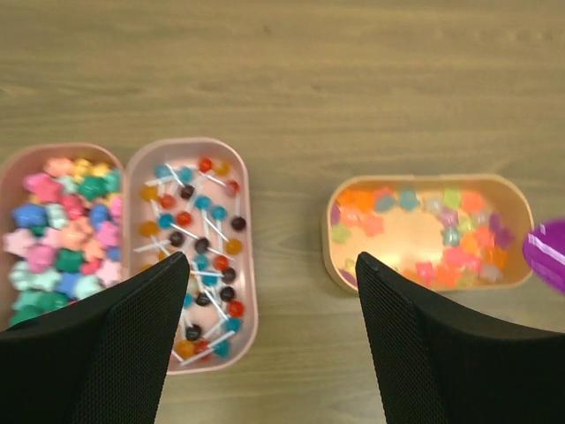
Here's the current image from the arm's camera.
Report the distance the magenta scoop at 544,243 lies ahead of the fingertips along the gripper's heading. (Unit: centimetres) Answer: Roughly 5.0 centimetres.
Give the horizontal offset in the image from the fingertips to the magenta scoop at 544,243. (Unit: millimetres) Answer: 178 millimetres to the right, approximately.
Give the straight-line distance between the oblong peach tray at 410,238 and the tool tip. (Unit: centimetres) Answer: 22.9 centimetres away.
